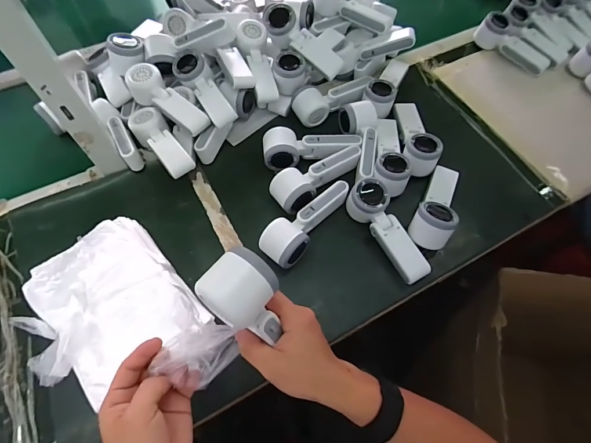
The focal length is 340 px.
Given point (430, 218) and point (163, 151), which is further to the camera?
point (163, 151)

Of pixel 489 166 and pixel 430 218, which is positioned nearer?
pixel 430 218

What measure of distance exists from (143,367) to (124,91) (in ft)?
1.599

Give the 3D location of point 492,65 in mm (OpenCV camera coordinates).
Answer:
(456, -362, 774)

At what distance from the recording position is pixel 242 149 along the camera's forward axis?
60.1 cm

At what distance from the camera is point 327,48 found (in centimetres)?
61.7

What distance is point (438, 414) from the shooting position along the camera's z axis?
37.0cm

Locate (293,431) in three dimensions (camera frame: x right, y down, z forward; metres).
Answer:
(-0.003, 0.338, 0.539)

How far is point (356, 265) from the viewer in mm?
516

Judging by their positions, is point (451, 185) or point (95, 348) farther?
point (451, 185)

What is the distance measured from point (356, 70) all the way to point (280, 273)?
43.5 cm

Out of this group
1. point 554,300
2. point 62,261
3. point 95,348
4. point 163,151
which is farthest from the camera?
point 554,300

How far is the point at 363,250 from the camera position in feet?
1.716

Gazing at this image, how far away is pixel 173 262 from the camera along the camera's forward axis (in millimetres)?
491

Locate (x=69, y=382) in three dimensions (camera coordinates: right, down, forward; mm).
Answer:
(-280, 199, 417)

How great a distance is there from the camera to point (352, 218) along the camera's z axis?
21.13 inches

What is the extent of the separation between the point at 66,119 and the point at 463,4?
103.1 cm

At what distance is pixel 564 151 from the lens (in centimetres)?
67.2

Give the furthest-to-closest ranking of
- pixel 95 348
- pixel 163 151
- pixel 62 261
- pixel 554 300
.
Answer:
pixel 554 300
pixel 163 151
pixel 62 261
pixel 95 348

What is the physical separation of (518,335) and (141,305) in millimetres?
1306

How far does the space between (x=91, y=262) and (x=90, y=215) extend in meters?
0.116

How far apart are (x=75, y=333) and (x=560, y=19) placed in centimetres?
109.8

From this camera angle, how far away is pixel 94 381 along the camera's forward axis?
0.380 metres
